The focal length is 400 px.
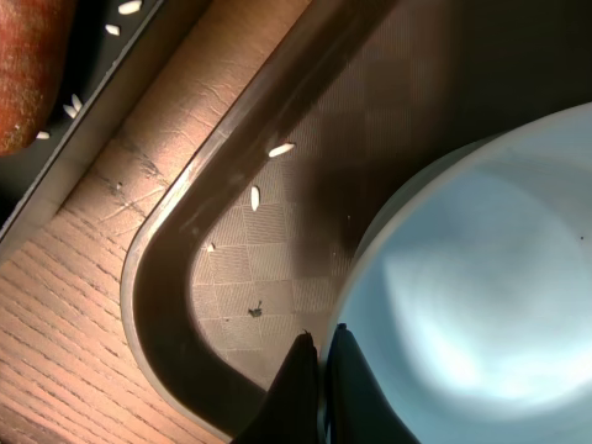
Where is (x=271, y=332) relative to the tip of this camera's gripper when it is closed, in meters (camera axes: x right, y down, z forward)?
(-0.012, 0.002, 0.039)

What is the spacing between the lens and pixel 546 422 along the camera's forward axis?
122 millimetres

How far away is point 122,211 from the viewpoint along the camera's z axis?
125mm

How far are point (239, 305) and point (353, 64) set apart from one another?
0.265 feet

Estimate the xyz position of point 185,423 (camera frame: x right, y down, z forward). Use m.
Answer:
(-0.041, 0.075, 0.151)

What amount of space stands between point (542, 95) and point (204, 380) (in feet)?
0.437

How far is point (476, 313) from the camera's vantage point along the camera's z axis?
0.399ft

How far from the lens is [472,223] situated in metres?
0.112

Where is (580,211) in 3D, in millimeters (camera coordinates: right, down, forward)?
(79, -3, 107)

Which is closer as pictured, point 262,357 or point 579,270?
point 579,270

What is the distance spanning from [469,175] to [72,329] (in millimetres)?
137

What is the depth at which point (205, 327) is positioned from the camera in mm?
135

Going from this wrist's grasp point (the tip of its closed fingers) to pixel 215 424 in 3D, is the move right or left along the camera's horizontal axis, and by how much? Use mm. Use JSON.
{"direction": "left", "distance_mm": 30}

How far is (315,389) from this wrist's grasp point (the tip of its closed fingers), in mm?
24

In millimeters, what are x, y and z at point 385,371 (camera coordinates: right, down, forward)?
(27, 45, 119)

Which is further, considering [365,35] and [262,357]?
[262,357]

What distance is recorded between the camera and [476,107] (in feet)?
0.353

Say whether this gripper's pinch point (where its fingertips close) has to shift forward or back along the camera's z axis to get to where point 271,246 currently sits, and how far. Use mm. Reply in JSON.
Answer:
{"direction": "forward", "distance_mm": 29}

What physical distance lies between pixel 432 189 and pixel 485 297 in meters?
0.041

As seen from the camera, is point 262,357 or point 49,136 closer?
point 49,136

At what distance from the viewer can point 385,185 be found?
0.116 metres

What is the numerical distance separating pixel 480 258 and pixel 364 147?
47 millimetres

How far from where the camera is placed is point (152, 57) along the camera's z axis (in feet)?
0.347

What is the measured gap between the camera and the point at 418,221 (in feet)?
0.366
